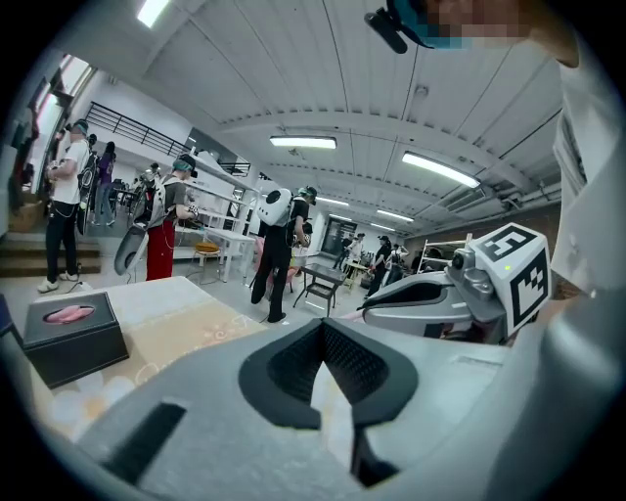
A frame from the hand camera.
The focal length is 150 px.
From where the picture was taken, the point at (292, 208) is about 1.6m away.
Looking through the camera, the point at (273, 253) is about 1.7m away.
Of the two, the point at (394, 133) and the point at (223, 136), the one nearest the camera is the point at (394, 133).
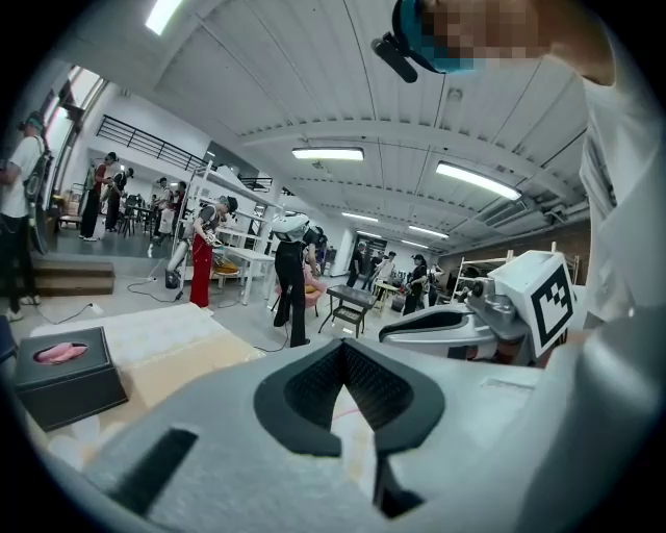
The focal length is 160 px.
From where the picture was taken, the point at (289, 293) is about 1.7m away.
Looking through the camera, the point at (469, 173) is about 1.4m away.
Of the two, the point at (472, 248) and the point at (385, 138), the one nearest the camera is the point at (385, 138).
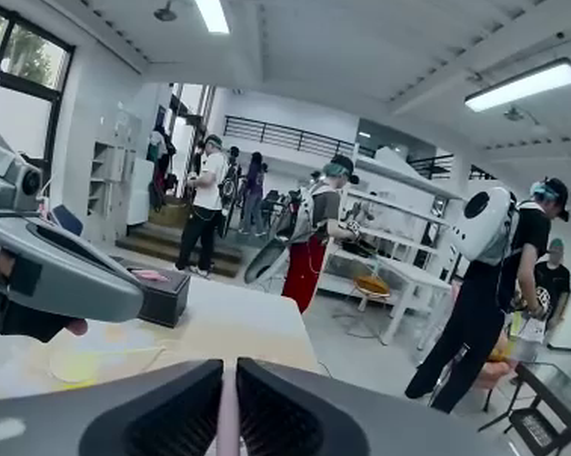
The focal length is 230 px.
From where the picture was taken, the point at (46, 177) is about 1.8m away.
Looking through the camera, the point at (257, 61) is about 2.5m away.
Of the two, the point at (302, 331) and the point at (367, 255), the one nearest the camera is the point at (302, 331).
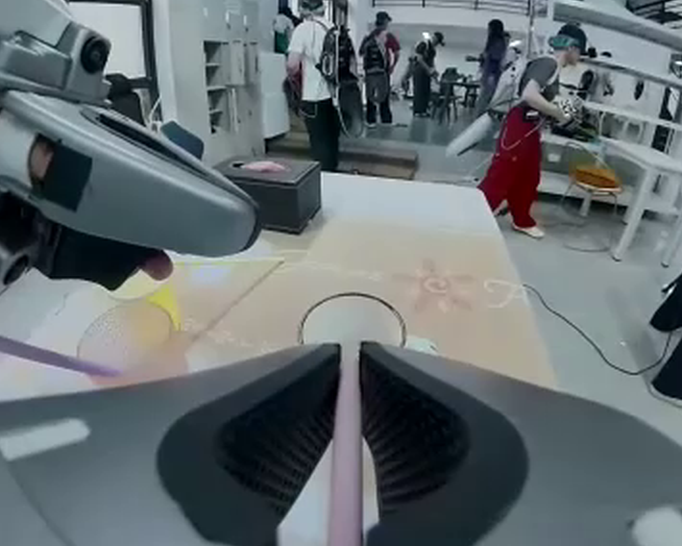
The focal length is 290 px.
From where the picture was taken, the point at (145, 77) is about 2.2m away.
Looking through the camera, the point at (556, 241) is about 1.8m away.
